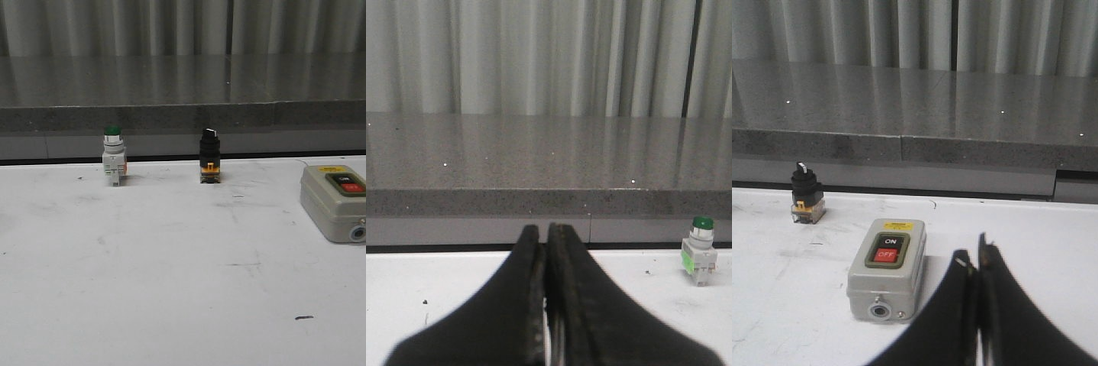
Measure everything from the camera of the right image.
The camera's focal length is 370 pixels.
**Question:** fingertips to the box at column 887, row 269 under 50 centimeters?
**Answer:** Yes.

